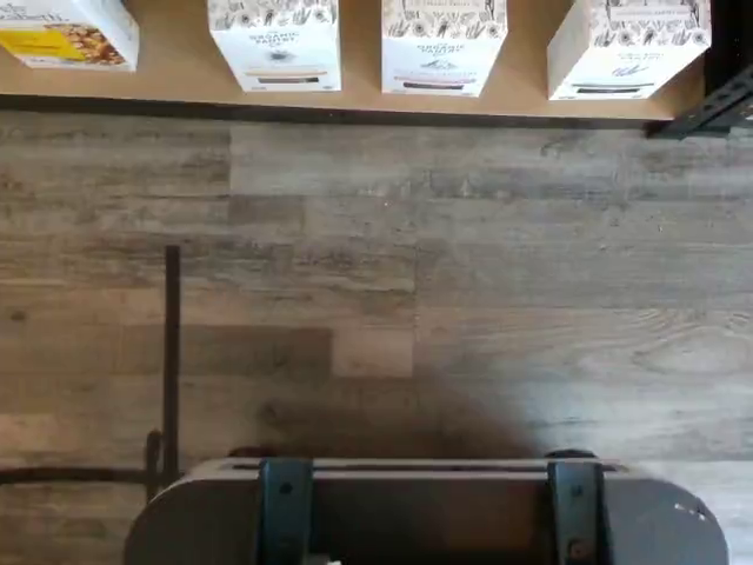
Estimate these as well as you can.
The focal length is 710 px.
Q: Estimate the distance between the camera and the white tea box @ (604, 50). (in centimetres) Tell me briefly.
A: Looks like 70.6 cm.
